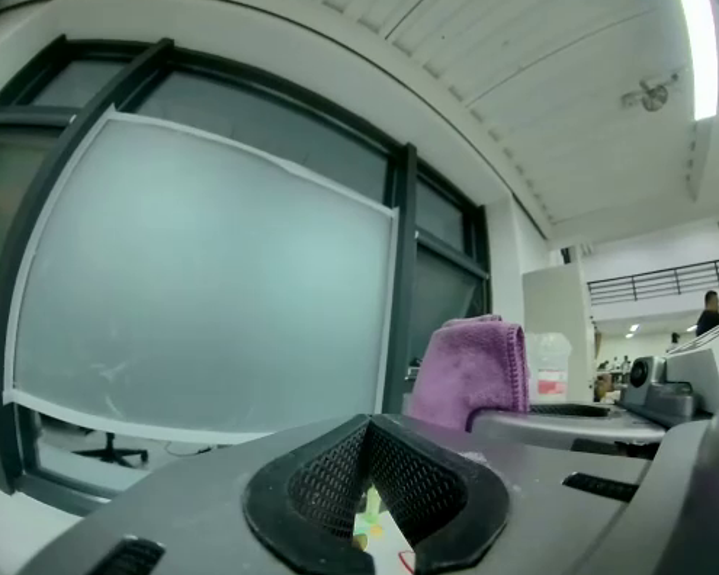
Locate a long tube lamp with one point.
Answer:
(693,32)

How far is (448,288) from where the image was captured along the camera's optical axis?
1.416 m

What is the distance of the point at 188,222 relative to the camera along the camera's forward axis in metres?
0.715

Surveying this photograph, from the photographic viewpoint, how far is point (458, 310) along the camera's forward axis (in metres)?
1.450

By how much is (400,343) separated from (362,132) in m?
1.345

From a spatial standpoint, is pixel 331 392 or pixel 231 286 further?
pixel 331 392

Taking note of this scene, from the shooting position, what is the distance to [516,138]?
4.622 feet

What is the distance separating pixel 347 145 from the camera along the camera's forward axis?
131.6 cm

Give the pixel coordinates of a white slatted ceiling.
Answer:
(504, 26)

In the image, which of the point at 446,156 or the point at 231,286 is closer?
the point at 231,286

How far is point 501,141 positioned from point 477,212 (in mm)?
673

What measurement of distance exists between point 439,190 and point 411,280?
40.98 inches

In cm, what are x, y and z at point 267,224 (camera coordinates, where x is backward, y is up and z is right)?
(-89.0, 27.4, -38.8)

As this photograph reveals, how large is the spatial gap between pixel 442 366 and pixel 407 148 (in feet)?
5.403

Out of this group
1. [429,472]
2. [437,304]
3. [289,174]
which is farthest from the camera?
[437,304]

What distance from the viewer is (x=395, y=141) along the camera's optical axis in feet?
4.617

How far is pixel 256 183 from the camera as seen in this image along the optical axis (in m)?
0.891

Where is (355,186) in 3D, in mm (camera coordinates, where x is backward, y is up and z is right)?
(-1293, 619, -27)

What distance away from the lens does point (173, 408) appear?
569 mm
